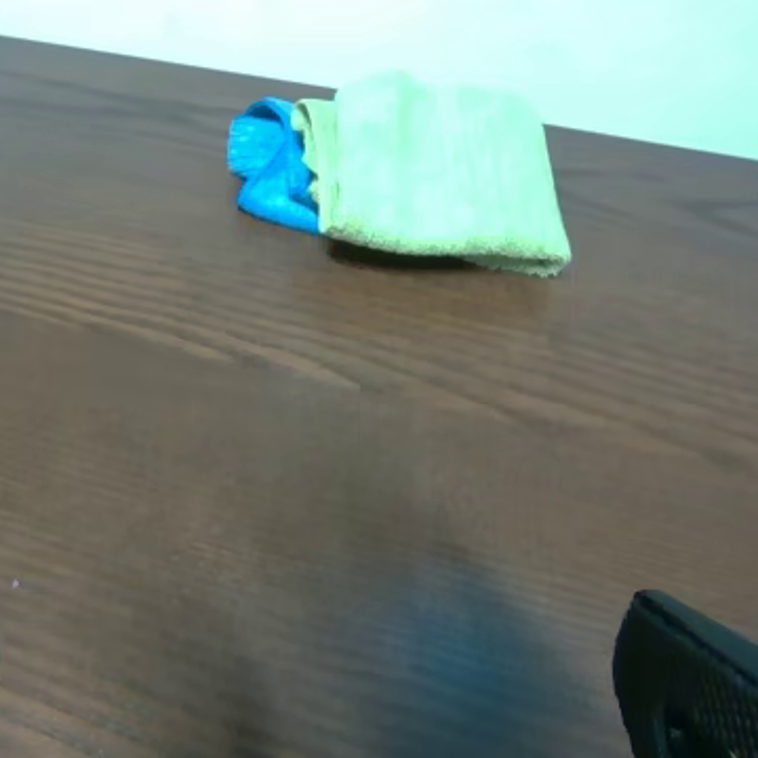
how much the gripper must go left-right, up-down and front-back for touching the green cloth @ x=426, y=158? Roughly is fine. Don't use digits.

right: seventy-one millimetres, up: fifteen millimetres and forward: three hundred twenty-six millimetres

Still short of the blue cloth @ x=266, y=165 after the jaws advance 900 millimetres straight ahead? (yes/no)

no

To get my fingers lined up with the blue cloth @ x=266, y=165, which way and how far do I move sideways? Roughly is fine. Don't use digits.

left: twenty millimetres

